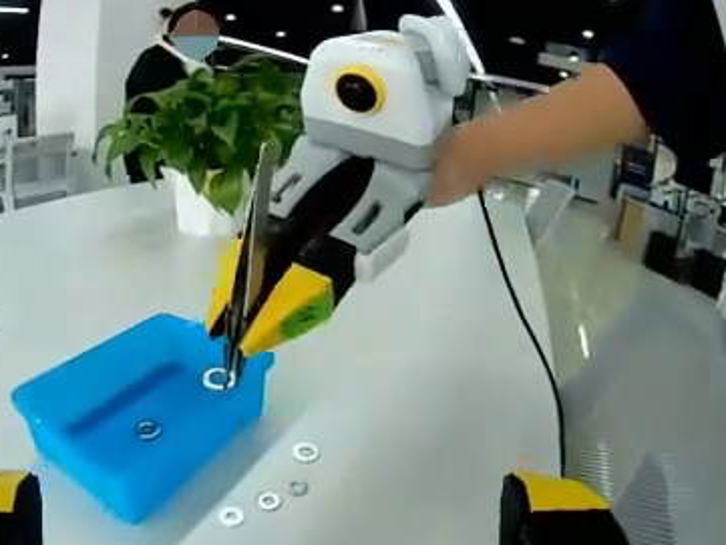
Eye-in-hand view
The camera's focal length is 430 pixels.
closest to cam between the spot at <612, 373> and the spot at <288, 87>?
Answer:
The spot at <612, 373>
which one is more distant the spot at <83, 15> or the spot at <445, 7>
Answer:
The spot at <445, 7>
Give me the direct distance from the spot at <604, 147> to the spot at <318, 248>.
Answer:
26.6 cm
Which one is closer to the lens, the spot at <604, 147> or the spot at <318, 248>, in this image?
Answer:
The spot at <318, 248>
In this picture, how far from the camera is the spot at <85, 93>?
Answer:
248.5 cm
